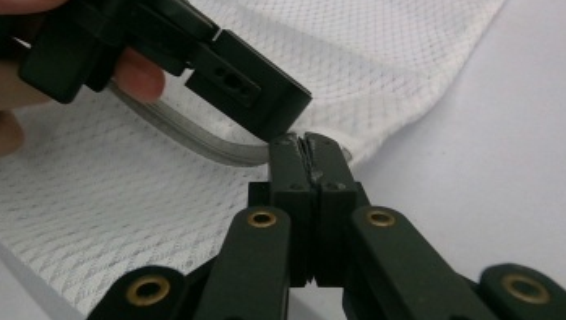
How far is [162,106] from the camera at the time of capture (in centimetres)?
18.1

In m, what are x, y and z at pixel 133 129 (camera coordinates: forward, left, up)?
(0.175, 0.075, 0.015)

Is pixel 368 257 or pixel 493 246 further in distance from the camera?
pixel 493 246

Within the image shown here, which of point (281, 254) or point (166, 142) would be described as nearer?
point (281, 254)

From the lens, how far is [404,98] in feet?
0.637

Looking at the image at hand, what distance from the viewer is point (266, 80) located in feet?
0.393

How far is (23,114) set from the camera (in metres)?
0.177

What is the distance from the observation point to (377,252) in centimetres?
6.2

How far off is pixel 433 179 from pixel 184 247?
114 millimetres

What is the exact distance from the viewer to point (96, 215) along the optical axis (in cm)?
14.9

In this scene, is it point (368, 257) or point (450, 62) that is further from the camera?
point (450, 62)

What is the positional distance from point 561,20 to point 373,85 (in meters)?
0.170

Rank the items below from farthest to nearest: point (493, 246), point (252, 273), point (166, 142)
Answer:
point (166, 142) → point (493, 246) → point (252, 273)

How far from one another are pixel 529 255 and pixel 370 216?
109 mm

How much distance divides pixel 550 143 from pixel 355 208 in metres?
0.157

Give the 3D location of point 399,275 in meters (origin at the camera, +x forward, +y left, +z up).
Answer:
(0.057, -0.019, -0.018)

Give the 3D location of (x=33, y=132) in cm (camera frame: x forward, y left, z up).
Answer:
(17.2, 12.3, 1.4)

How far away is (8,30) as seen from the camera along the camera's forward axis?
0.391 ft

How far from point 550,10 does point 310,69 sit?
20.0 centimetres

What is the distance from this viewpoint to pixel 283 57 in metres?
0.217

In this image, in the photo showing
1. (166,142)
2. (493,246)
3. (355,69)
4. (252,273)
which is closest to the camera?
(252,273)

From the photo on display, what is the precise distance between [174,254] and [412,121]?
13.3 centimetres

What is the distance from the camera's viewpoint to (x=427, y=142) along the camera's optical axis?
0.178 meters
